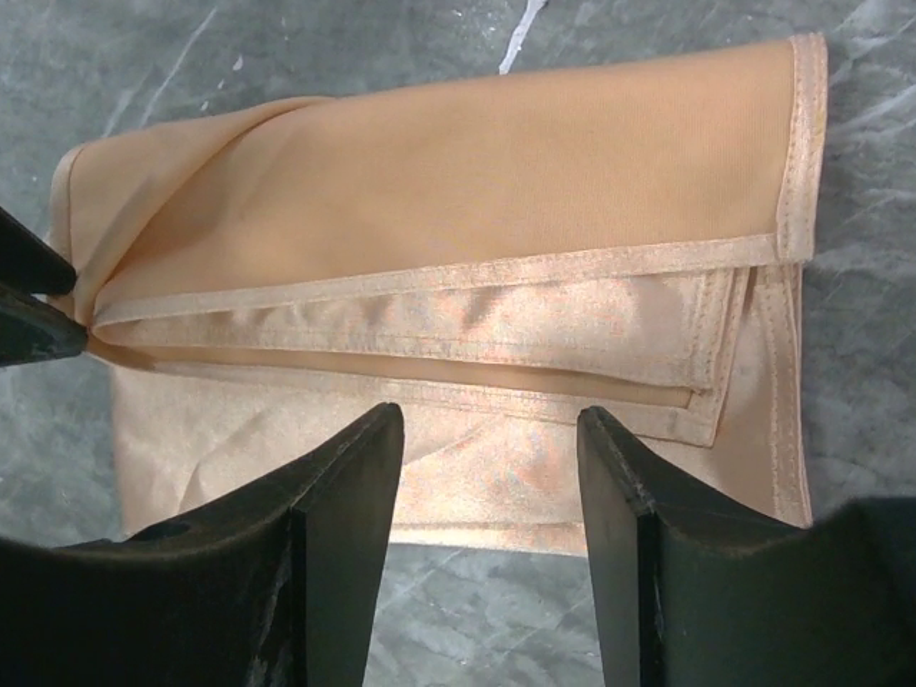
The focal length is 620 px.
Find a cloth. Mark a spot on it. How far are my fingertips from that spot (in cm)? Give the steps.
Where the fingertips would meet: at (489, 419), depth ≈ 14.9 cm
Cloth: at (500, 251), depth ≈ 19.2 cm
Ahead = object depth - fingertip depth = 19.2 - 14.9 = 4.3 cm
Right of the fingertips ≈ 0.2 cm
Down from the fingertips ≈ -4.6 cm
Distance = sqrt(ahead^2 + right^2 + down^2) = sqrt(4.3^2 + 0.2^2 + (-4.6)^2) = 6.3 cm
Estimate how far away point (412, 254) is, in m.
0.20
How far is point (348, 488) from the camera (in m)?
0.10
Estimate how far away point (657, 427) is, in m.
0.18
